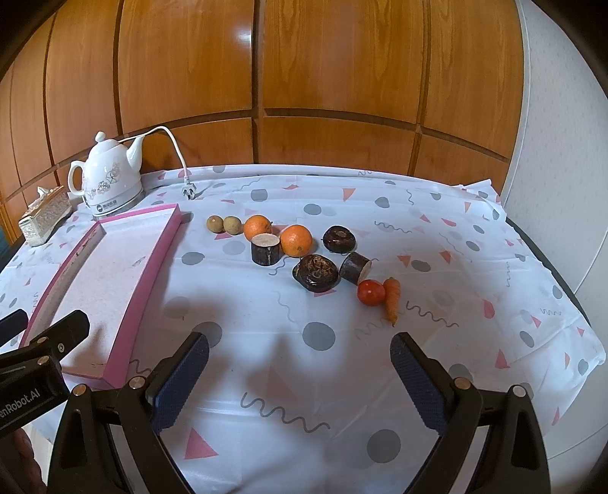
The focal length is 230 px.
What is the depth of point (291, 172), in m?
0.510
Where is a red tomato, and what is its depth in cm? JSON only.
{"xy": [370, 292], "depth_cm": 23.2}
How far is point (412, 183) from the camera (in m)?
0.524
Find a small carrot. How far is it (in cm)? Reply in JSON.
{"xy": [392, 298], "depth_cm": 23.1}
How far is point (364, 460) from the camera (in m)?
0.119
